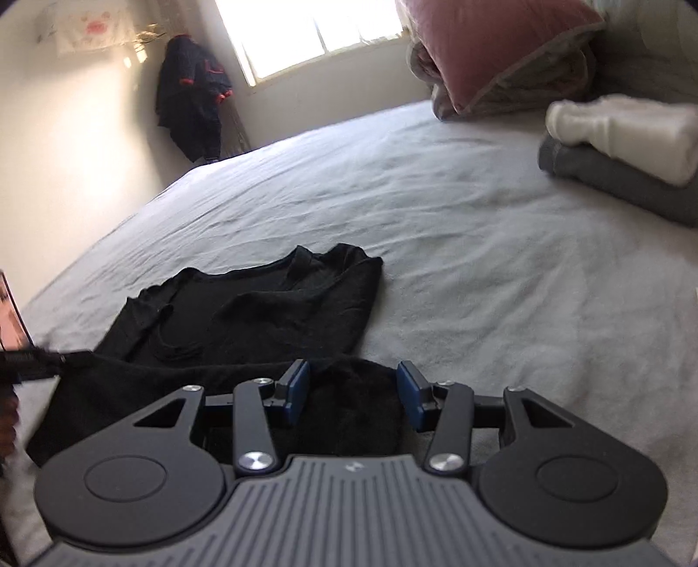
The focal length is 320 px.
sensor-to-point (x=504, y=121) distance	0.6 meters
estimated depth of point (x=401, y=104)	2.1 meters
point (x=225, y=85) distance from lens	2.1 meters
